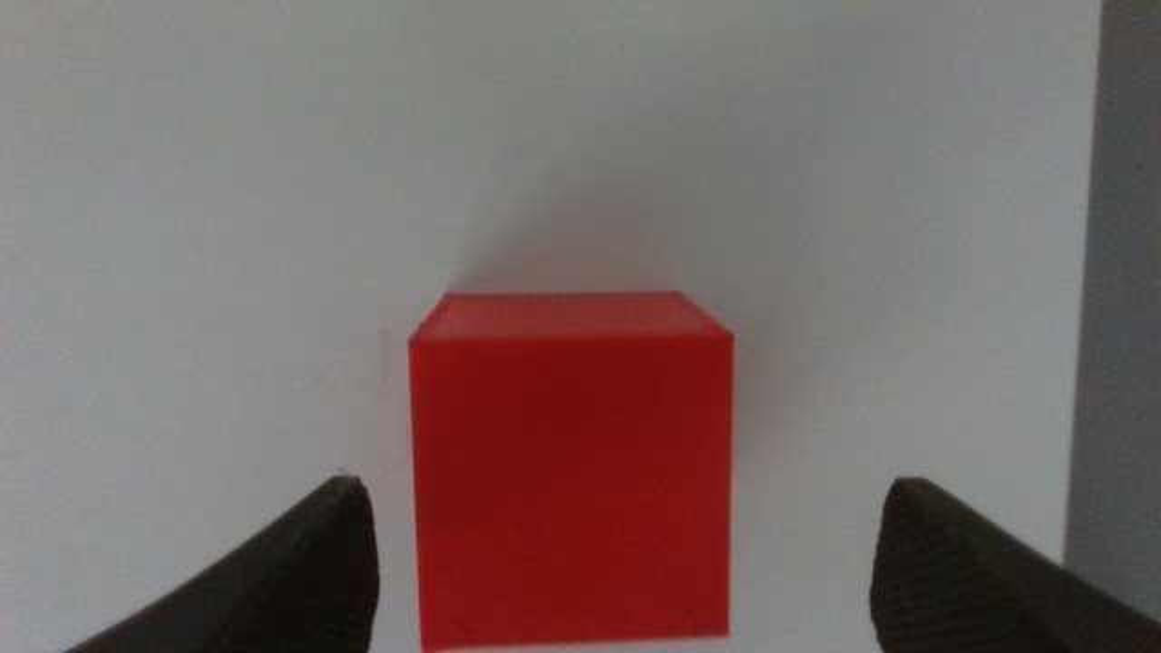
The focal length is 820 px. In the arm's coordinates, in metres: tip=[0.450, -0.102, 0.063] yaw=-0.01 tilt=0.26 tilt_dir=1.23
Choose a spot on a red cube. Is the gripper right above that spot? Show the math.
Red cube: pixel (572, 467)
Going straight down, the gripper lands at: (615, 541)
Gap right in the image ≈ -0.007 m
Gap up in the image ≈ 0.012 m
Image right, in the arm's axes = (cos(yaw), sin(yaw)) = (cos(-0.01), sin(-0.01)) = (1.000, -0.010)
Image up, in the arm's axes = (-sin(yaw), cos(yaw)) = (0.010, 1.000)
Move = gap right · image right + gap up · image up = -0.007 · (1.000, -0.010) + 0.012 · (0.010, 1.000) = (-0.007, 0.012) m
Target = tip + move = (0.450, -0.102) + (-0.007, 0.012) = (0.443, -0.090) m
Length of the move = √((-0.007)² + 0.012²) = 0.014 m
Lined up (within 0.02 m)? 0.014 < 0.02, so yes
